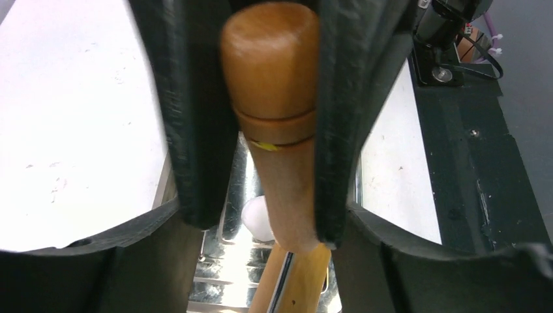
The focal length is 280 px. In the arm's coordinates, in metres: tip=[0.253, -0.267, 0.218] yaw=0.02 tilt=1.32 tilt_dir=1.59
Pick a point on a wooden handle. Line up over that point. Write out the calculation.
Wooden handle: pixel (269, 36)
Going straight down, the gripper lands at: (265, 192)
Error right in the image ≈ 0.004 m
Error up in the image ≈ 0.003 m
Image right, in the arm's axes = (cos(yaw), sin(yaw)) = (cos(0.02), sin(0.02)) = (1.000, 0.020)
Image up, in the arm's axes = (-sin(yaw), cos(yaw)) = (-0.020, 1.000)
Move = error right × image right + error up × image up = 0.004 × (1.000, 0.020) + 0.003 × (-0.020, 1.000) = (0.004, 0.003) m
Target = tip + move = (0.253, -0.267) + (0.004, 0.003) = (0.257, -0.264) m
Distance to move = √(0.004² + 0.003²) = 0.005 m
Lined up before moving (within 0.02 m)? 0.005 < 0.02, so yes
